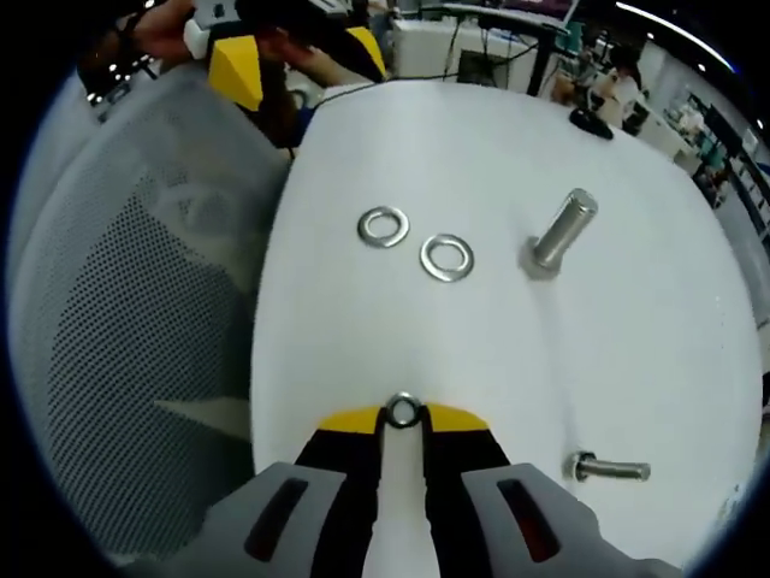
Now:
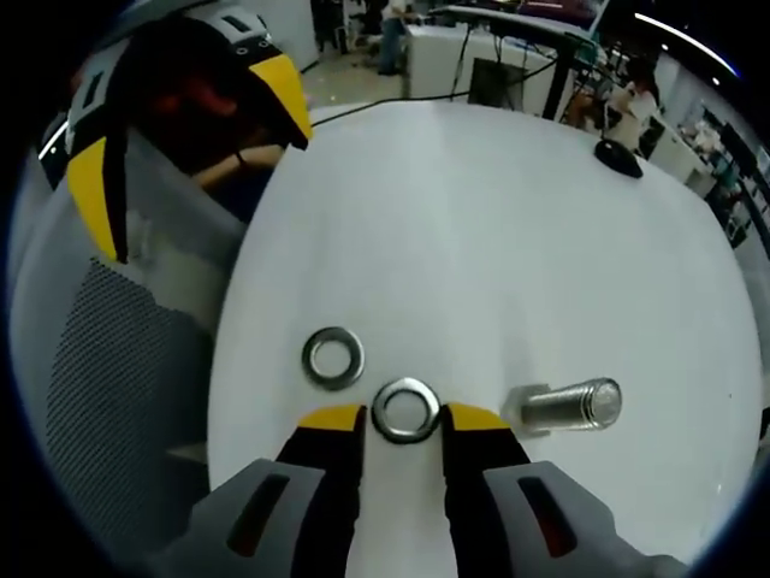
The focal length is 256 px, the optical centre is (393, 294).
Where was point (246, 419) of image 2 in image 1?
[301, 289]
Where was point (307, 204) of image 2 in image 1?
[342, 146]
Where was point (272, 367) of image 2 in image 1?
[328, 244]
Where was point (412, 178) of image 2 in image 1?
[423, 130]
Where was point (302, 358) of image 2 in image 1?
[356, 233]
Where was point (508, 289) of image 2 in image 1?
[506, 192]
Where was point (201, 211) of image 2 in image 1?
[253, 146]
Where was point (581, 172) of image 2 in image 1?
[556, 132]
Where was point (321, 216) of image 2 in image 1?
[357, 152]
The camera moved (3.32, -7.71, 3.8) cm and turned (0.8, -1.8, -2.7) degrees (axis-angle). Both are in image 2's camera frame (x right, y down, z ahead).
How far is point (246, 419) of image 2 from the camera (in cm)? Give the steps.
Same point in image 1: (301, 289)
Lens distortion: too large to triangulate
Depth ≈ 11.9 cm
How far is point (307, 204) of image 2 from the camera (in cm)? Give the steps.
Same point in image 1: (342, 146)
Lens distortion: too large to triangulate
Depth ≈ 19.3 cm
